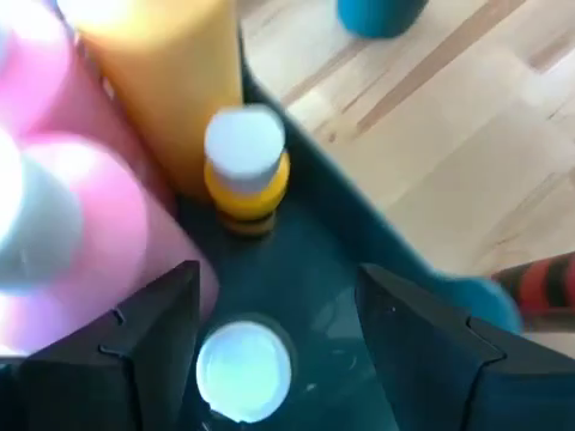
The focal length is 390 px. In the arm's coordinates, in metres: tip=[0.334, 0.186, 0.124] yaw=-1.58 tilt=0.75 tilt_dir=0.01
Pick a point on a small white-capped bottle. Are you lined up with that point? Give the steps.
Small white-capped bottle: at (242, 368)
Spot straight below the gripper: (269, 329)
Gap right in the image ≈ -0.011 m
Gap up in the image ≈ -0.021 m
Image right, in the arm's axes = (cos(yaw), sin(yaw)) = (cos(-1.58), sin(-1.58)) = (-0.009, -1.000)
Image up, in the arm's axes = (-sin(yaw), cos(yaw)) = (1.000, -0.009)
Move = gap right * image right + gap up * image up = -0.011 * (-0.009, -1.000) + (-0.021) * (1.000, -0.009) = (-0.021, 0.011) m
Target = tip + move = (0.334, 0.186) + (-0.021, 0.011) = (0.313, 0.197) m
Distance to move = sqrt((-0.021)^2 + 0.011^2) = 0.024 m
Lined up (within 0.02 m)? 0.024 >= 0.02, so no
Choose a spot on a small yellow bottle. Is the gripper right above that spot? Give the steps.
Small yellow bottle: at (244, 174)
Spot straight below the gripper: (269, 329)
Gap right in the image ≈ -0.009 m
Gap up in the image ≈ 0.038 m
Image right, in the arm's axes = (cos(yaw), sin(yaw)) = (cos(-1.58), sin(-1.58)) = (-0.009, -1.000)
Image up, in the arm's axes = (-sin(yaw), cos(yaw)) = (1.000, -0.009)
Move = gap right * image right + gap up * image up = -0.009 * (-0.009, -1.000) + 0.038 * (1.000, -0.009) = (0.038, 0.009) m
Target = tip + move = (0.334, 0.186) + (0.038, 0.009) = (0.372, 0.195) m
Distance to move = sqrt(0.038^2 + 0.009^2) = 0.039 m
Lined up (within 0.02 m)? 0.039 >= 0.02, so no
